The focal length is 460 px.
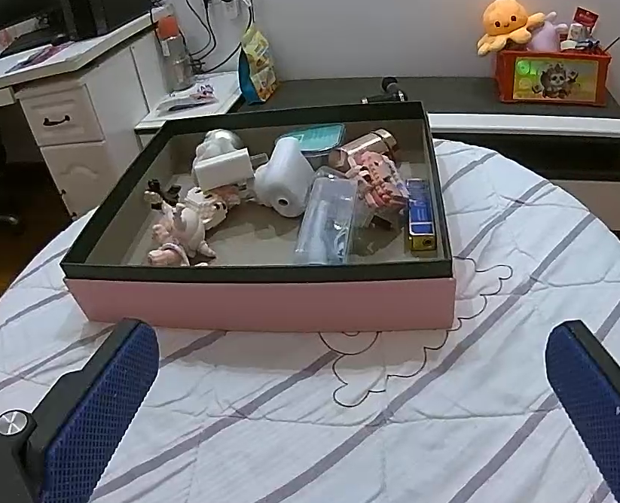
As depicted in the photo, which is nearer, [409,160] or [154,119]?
[409,160]

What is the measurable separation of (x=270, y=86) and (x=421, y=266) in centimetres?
129.7

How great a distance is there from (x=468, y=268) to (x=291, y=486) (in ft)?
0.65

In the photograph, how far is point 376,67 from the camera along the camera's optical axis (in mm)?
1421

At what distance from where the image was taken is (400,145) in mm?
451

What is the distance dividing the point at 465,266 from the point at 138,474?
0.27m

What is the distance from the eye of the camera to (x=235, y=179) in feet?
1.30

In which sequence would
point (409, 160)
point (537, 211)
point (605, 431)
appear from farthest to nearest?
point (409, 160)
point (537, 211)
point (605, 431)

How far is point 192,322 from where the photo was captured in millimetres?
325

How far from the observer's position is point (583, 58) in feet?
3.38

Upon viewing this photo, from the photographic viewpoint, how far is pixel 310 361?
0.970 ft

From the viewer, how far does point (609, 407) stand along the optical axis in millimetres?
74

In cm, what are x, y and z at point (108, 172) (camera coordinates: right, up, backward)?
(-61.3, 22.3, -129.5)

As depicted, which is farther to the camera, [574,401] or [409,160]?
[409,160]

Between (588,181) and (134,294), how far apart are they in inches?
47.09

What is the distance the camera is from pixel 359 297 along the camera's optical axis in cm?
28.6

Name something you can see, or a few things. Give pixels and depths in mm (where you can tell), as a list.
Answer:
- orange toy bin [554,77]: 1093 mm
- striped bed cover [358,468]: 233 mm
- clear plastic case [328,224]
- blue-gold harmonica [420,216]: 358 mm
- white charger [223,171]: 393 mm
- low black-and-white bench [539,129]: 1056 mm

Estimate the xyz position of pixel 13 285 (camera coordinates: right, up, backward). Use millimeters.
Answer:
(-297, -43, -397)
